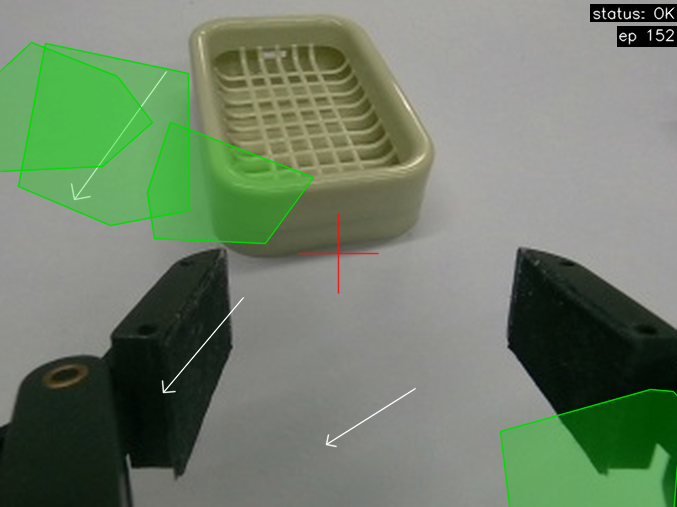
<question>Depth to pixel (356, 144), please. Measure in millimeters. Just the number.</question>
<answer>202</answer>
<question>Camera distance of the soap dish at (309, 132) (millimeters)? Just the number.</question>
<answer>202</answer>
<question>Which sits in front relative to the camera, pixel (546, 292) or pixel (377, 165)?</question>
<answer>pixel (546, 292)</answer>
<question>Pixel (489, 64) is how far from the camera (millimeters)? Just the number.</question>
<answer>279</answer>
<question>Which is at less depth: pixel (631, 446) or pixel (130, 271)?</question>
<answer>pixel (631, 446)</answer>
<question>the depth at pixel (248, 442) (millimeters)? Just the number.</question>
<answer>133</answer>
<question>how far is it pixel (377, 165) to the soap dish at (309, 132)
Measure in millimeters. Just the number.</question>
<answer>36</answer>
